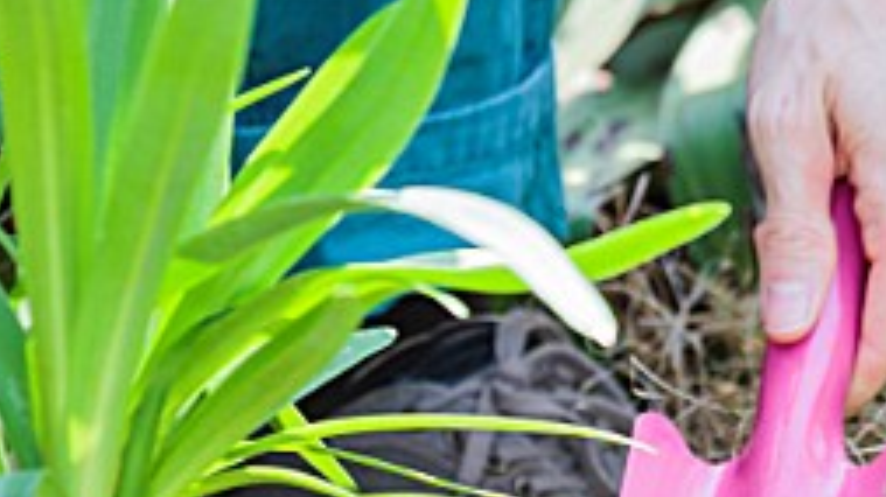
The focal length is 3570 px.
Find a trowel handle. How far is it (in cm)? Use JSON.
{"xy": [817, 362], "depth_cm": 110.2}
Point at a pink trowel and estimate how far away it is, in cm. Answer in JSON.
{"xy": [775, 477], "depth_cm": 109.3}
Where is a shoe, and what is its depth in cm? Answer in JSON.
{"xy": [485, 460], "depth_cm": 122.6}
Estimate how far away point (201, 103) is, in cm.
84.4
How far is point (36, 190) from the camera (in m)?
0.858
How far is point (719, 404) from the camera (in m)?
1.330
